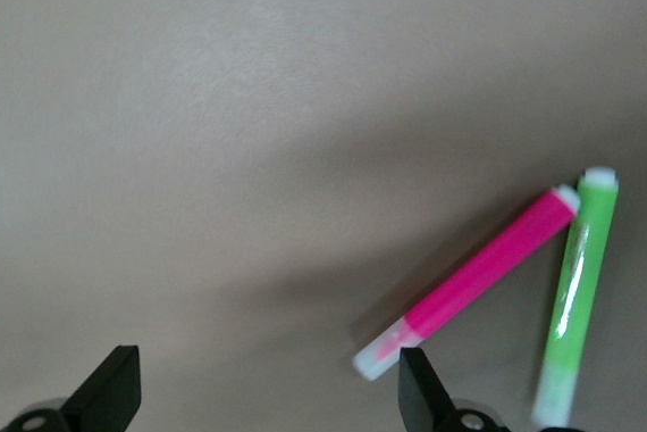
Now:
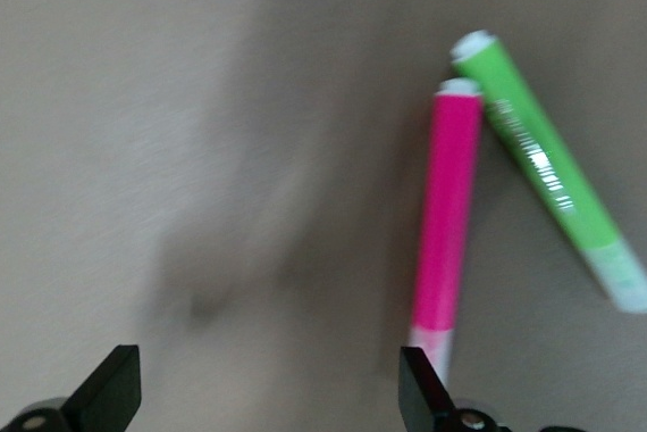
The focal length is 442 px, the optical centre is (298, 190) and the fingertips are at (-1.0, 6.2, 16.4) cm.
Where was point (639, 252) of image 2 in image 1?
[576, 393]
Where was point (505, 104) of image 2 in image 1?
[586, 235]
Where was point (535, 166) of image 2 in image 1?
[567, 287]
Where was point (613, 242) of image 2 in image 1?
[569, 372]
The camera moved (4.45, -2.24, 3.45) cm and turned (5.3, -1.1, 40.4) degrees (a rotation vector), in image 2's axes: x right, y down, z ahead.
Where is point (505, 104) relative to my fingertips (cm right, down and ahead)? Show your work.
Same point in image 1: (586, 235)
Lens distortion: small
With the camera's turn undone = (586, 235) rotated by (-5.3, 1.1, -40.4) degrees = (569, 72)
Shift in x = 569 - 505 = 64 px
Pixels from centre = 569 - 298 = 271 px
Depth = (focal length * move right - pixels from centre * move ahead) / shift = (442 * 4.45 - 271 * 3.45) / 64 = (1966.9 - 934.95) / 64 = 1031.95 / 64 = 16.1 cm
Right of the camera = (x - centre x) * depth / focal length = (505 - 298) * 16.1 / 442 = 7.5 cm
Down from the camera = (y - centre y) * depth / focal length = (104 - 190) * 16.1 / 442 = -3.1 cm
Offset = (right, down, depth) - fingertips = (7.5, -3.1, 16.1) - (-1.0, 6.2, 16.4) = (8.5, -9.3, -0.3) cm
Between the fingers? no
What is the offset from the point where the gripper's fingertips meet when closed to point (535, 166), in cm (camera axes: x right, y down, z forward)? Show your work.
Same point in image 1: (567, 287)
Lens distortion: small
With the camera's turn undone = (567, 287) rotated by (-5.3, 1.1, -40.4) degrees = (592, 123)
Shift in x = 592 - 535 = 57 px
Pixels from centre = 592 - 298 = 294 px
Depth = (focal length * move right - pixels from centre * move ahead) / shift = (442 * 4.45 - 294 * 3.45) / 57 = (1966.9 - 1014.3) / 57 = 952.6 / 57 = 16.7 cm
Right of the camera = (x - centre x) * depth / focal length = (535 - 298) * 16.7 / 442 = 9.0 cm
Down from the camera = (y - centre y) * depth / focal length = (166 - 190) * 16.7 / 442 = -0.9 cm
Offset = (right, down, depth) - fingertips = (9.0, -0.9, 16.7) - (-1.0, 6.2, 16.4) = (10.0, -7.1, 0.3) cm
Between the fingers? no
